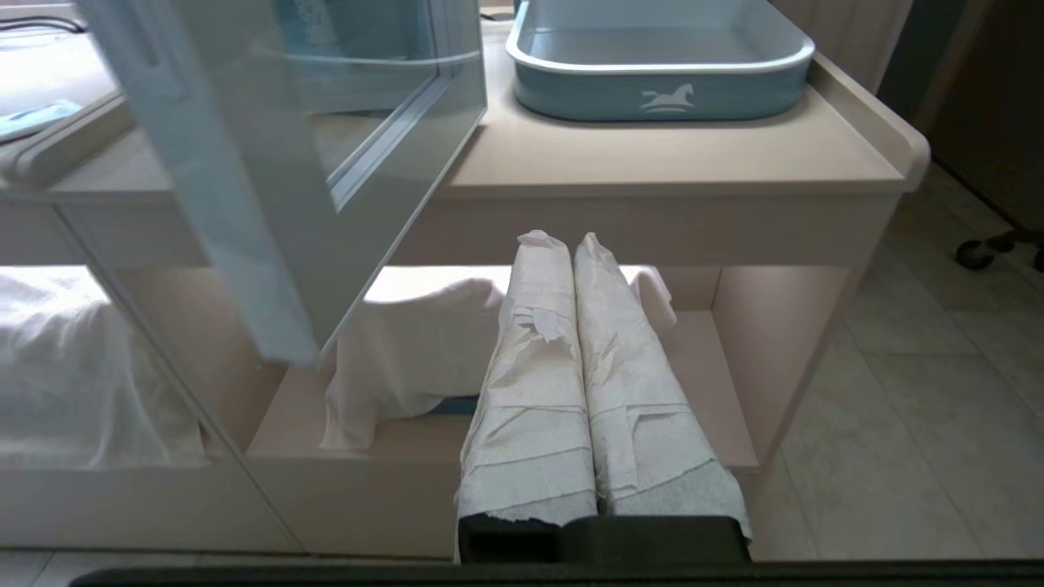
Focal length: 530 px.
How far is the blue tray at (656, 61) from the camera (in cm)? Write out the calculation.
Physical span ≈ 31.5 cm
Endpoints: (512, 61), (811, 61)
Apparent span = 811 - 512 = 299 px
Distance = focal length * physical span / apparent span = 530 * 31.5 / 299 = 55.8 cm
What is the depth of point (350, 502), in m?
0.943
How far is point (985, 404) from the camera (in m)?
1.350
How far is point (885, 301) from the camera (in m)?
1.599
